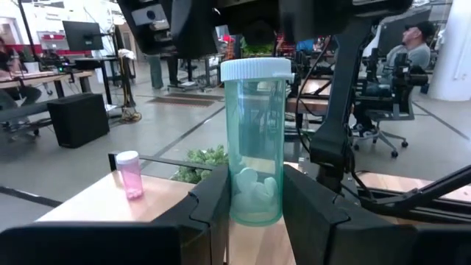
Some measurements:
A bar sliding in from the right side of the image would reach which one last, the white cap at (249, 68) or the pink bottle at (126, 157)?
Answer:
the pink bottle
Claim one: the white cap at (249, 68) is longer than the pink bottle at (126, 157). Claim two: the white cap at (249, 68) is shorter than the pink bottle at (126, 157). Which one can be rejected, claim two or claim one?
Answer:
claim one
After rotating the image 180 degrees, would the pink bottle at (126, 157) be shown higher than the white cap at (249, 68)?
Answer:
yes
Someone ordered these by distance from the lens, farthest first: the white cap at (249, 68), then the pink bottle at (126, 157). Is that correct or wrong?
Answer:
wrong
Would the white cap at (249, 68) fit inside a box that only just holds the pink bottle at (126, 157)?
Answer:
yes
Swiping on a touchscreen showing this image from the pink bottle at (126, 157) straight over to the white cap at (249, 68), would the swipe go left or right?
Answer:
right
